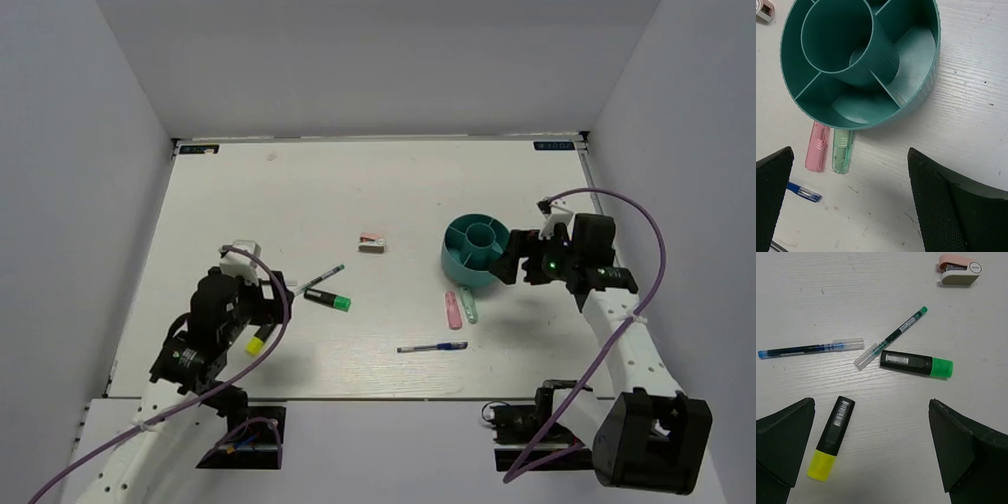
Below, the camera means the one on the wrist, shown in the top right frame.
Query: The pale green marker at (841, 153) sideways from the fingers: how far, in inches?
Result: 0.7 to the left
Query: Current distance from fingertips to the pink marker at (817, 152), in inches? Leave out the unit.
Result: 6.0
Query: 6 in forward along the gripper axis — would that still leave it short of the pale green marker at (841, 153)? Yes or no?
Result: No
